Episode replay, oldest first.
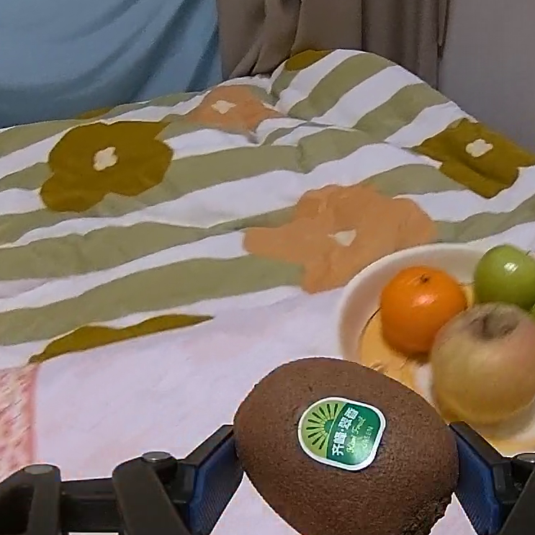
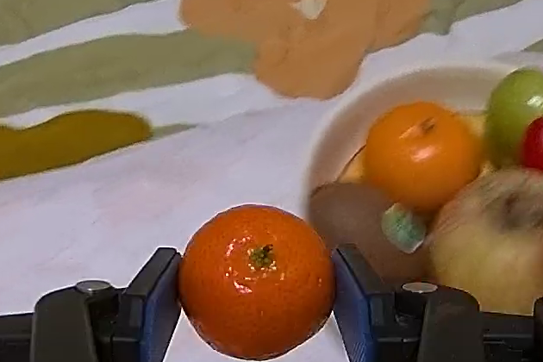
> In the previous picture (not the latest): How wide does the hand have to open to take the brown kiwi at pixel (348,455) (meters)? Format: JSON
{"estimate_m": 0.058}
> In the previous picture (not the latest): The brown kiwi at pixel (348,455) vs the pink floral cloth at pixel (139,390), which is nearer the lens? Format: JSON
{"estimate": "brown kiwi"}
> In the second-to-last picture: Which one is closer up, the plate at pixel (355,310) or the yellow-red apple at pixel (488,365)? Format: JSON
{"estimate": "yellow-red apple"}
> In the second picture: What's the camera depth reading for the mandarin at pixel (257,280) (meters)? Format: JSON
{"estimate_m": 0.133}
